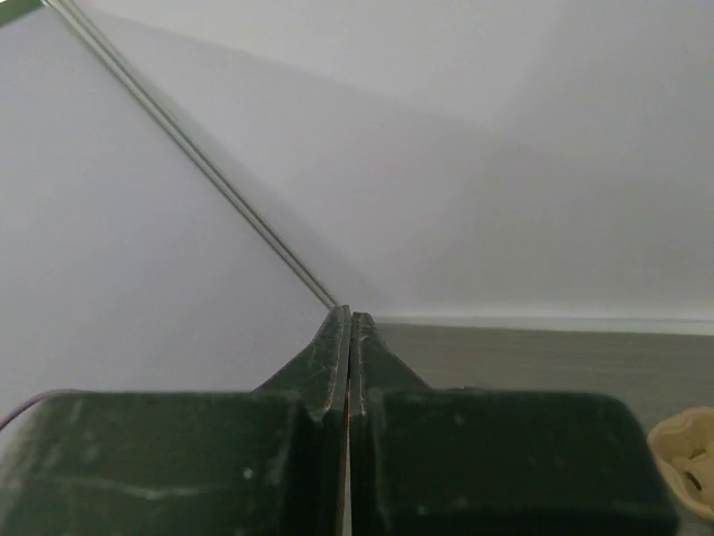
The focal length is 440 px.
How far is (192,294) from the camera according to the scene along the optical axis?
3.117 feet

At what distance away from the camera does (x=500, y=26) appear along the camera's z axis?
50.2 cm

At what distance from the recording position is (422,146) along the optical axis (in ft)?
2.226

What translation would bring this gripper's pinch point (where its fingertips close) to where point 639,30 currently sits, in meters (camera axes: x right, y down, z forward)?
(0.291, -0.260, 0.293)

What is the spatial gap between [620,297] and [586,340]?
0.112m

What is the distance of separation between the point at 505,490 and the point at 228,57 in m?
0.837

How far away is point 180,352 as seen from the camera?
3.029ft

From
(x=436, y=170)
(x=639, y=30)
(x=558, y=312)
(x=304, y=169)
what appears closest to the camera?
(x=639, y=30)

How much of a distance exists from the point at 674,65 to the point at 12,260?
98.3cm

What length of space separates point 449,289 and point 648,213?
39.9 centimetres

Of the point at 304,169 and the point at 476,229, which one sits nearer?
the point at 476,229

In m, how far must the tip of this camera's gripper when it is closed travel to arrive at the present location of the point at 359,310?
1.004

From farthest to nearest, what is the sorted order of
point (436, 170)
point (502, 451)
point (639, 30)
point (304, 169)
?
1. point (304, 169)
2. point (436, 170)
3. point (639, 30)
4. point (502, 451)

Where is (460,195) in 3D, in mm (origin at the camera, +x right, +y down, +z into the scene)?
(165, -116, 711)

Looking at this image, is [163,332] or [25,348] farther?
[163,332]

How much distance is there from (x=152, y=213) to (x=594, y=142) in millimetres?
808

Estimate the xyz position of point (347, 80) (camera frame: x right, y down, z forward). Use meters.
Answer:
(-0.017, -0.282, 0.659)

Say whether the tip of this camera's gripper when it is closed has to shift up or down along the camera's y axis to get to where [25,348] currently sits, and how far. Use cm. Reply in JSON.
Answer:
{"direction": "down", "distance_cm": 12.2}

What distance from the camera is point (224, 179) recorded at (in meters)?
1.007

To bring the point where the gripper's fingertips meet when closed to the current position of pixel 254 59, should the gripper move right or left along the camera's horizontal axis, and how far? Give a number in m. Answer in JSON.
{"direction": "left", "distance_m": 0.168}

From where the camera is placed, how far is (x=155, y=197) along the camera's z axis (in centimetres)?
90.8

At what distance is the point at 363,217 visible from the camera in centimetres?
87.0

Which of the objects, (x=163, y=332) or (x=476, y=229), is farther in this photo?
(x=163, y=332)

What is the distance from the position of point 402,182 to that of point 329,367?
0.688 metres

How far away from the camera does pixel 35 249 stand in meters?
0.760

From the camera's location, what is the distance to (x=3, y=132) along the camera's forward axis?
0.737m

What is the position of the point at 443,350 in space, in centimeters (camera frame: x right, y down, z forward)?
(18.5, 18.1, 95.7)
